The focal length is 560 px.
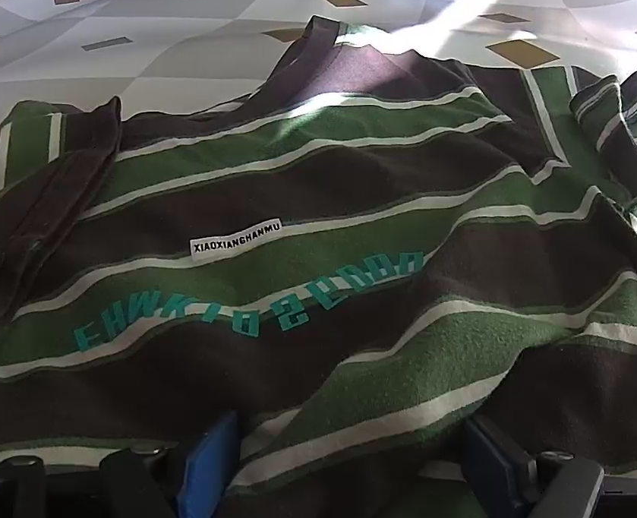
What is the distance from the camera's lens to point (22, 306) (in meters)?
0.198

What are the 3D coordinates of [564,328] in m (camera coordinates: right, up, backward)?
(0.082, -0.023, -0.176)

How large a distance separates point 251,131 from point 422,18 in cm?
33.6

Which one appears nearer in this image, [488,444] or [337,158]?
[488,444]

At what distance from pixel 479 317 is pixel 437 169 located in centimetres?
11.1

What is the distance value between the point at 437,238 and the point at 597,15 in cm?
50.5

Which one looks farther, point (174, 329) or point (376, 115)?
point (376, 115)

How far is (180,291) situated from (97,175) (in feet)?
0.311

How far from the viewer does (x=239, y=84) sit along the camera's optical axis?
1.122 feet

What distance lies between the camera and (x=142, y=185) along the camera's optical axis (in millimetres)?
253

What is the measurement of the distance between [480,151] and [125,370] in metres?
0.192

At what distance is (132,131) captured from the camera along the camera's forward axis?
288 millimetres

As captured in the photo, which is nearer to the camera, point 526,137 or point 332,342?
point 332,342

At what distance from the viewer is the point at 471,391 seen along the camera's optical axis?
0.499 feet

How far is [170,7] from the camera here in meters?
0.537

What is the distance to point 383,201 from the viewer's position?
24.0 cm

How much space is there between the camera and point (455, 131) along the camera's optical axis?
0.283 meters

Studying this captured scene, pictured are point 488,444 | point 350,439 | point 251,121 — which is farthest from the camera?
point 251,121

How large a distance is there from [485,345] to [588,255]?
0.078 m

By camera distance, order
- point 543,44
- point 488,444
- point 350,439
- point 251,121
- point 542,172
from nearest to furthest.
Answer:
point 488,444 < point 350,439 < point 542,172 < point 251,121 < point 543,44

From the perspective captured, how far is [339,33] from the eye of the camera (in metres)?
0.324

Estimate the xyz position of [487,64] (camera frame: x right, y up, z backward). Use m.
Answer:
(0.116, 0.137, -0.365)

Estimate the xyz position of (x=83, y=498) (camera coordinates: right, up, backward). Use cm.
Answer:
(-3.6, -3.6, -7.6)
